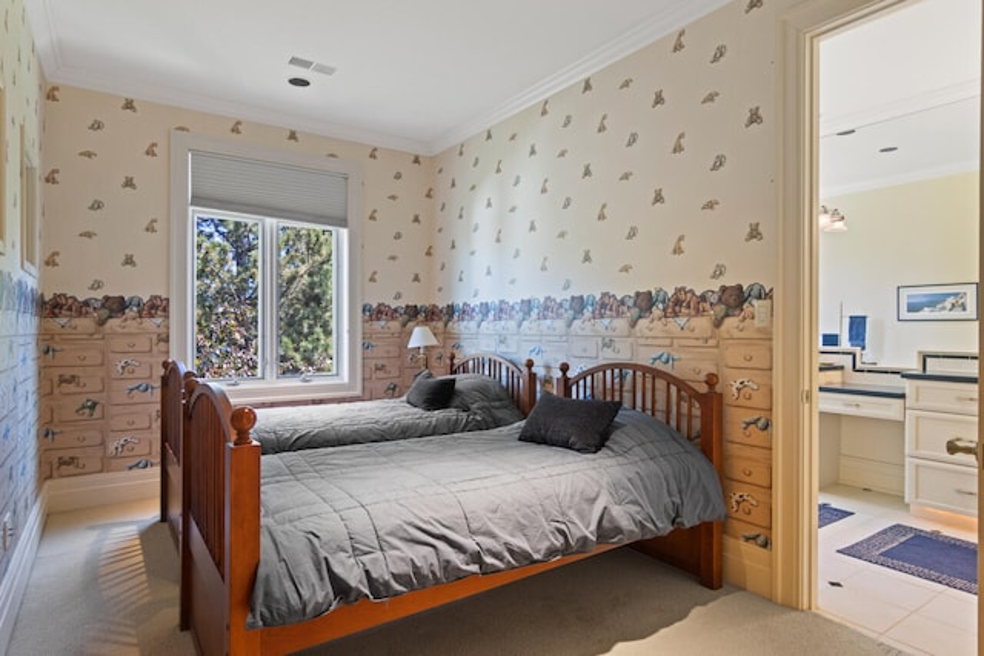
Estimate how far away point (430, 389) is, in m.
3.732
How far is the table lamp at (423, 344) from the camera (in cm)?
454.9
